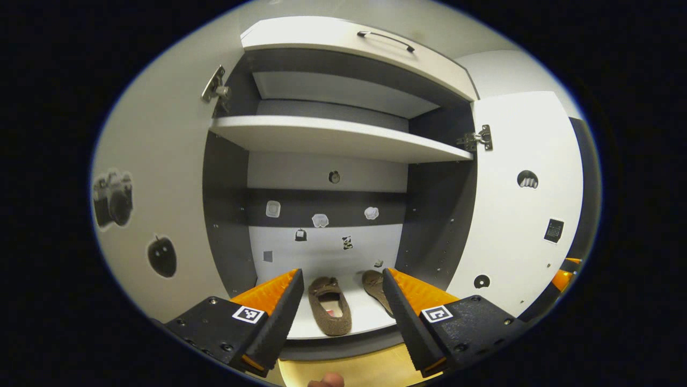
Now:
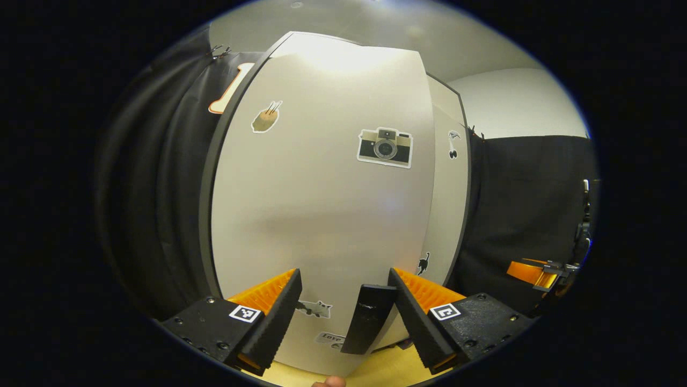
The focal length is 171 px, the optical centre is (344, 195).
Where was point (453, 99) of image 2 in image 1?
[462, 74]
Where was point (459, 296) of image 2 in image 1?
on the gripper
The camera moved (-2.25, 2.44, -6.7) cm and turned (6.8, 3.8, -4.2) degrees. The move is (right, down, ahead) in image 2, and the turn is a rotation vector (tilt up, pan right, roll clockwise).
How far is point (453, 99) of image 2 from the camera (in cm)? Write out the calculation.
In image 1: (462, 74)
Lens distortion: too large to triangulate
Depth ≈ 34.5 cm
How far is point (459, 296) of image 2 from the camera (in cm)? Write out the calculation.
In image 1: it moves with the camera, so can't triangulate
Depth ≈ 7.5 cm
